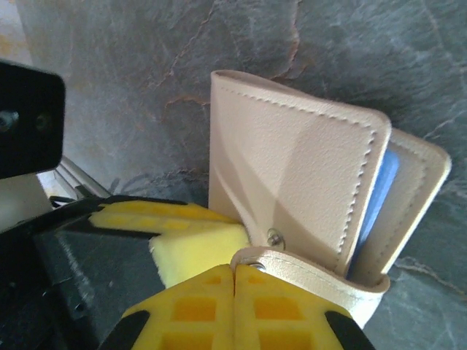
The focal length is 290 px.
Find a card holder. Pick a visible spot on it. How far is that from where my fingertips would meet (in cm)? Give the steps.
Where the fingertips would meet: pixel (237, 279), depth ≈ 9.3 cm
Card holder: pixel (297, 156), depth ≈ 8.3 cm
Ahead = object depth - fingertip depth = 8.3 - 9.3 = -1.0 cm
Right of the fingertips ≈ 1.7 cm
Down from the fingertips ≈ -4.0 cm
Distance = sqrt(ahead^2 + right^2 + down^2) = sqrt((-1.0)^2 + 1.7^2 + (-4.0)^2) = 4.5 cm
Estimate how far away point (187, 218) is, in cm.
12.1
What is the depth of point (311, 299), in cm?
6.9
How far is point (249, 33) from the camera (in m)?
0.11
